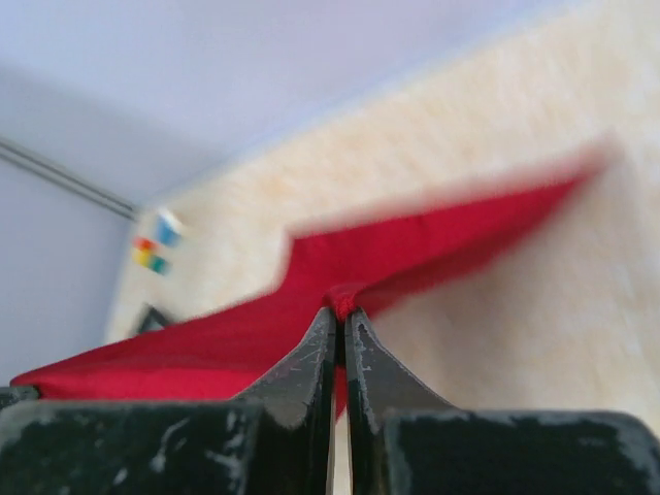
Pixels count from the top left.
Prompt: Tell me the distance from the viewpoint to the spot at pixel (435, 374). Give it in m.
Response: 0.49 m

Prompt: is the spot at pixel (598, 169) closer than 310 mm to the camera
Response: Nope

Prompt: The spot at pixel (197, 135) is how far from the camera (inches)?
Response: 34 in

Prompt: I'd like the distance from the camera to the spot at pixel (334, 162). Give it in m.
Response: 0.75 m

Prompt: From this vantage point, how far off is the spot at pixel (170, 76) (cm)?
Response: 76 cm

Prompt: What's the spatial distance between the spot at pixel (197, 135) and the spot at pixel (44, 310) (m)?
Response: 0.45 m

